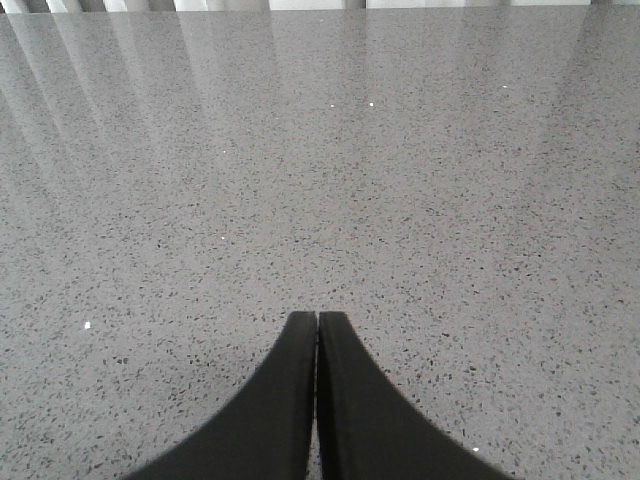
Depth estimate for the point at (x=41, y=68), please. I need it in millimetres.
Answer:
569 mm
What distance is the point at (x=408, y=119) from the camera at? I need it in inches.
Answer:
18 in
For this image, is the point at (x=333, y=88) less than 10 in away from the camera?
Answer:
no
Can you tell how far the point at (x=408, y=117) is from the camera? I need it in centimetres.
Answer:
46 cm
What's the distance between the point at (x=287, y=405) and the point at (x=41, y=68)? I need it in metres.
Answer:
0.62 m
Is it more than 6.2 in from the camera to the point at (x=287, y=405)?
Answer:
no
